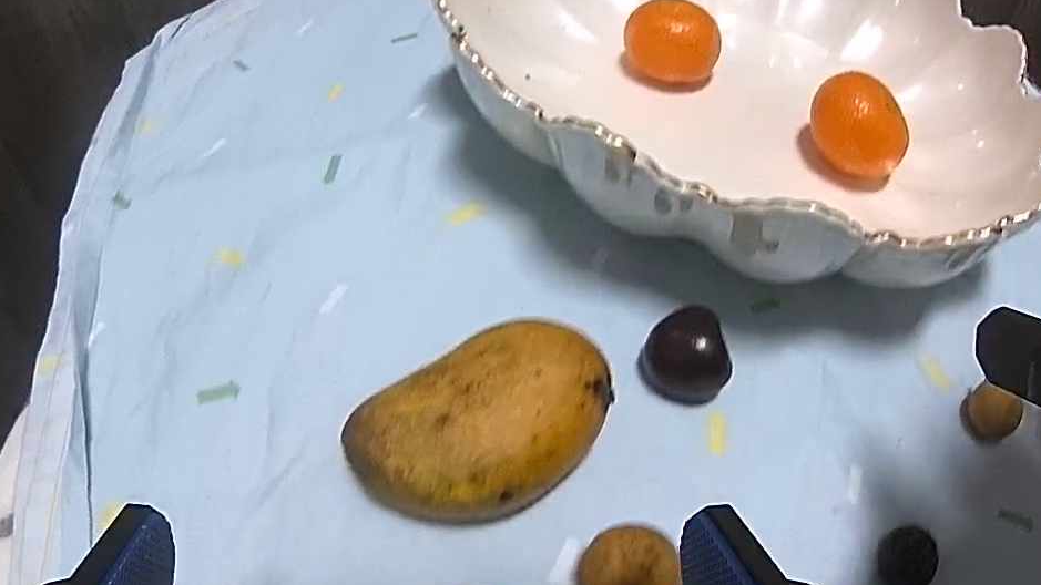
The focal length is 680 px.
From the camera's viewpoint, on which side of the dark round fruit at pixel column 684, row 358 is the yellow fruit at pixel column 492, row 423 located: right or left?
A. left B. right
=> A
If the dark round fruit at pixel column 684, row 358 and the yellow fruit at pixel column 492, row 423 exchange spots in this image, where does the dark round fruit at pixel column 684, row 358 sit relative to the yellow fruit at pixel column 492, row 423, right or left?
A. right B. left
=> B
